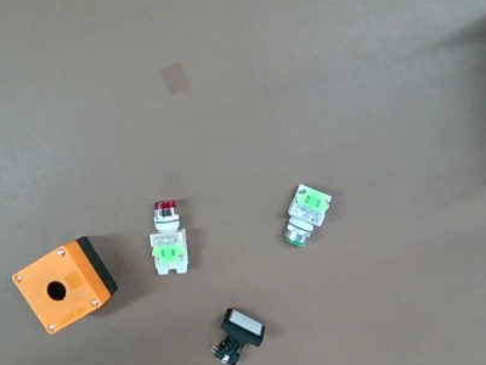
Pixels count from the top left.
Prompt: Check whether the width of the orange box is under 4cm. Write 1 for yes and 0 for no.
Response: 0

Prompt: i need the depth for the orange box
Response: 50.3cm

